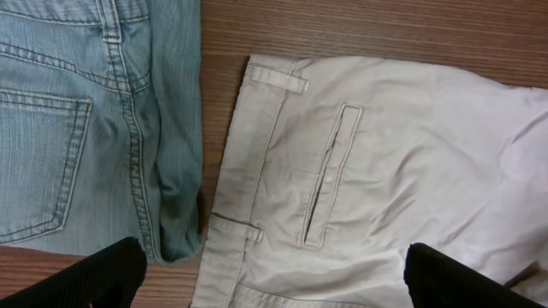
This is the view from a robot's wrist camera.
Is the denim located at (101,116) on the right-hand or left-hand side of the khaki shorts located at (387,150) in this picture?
left
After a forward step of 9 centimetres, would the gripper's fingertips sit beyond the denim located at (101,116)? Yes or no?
no
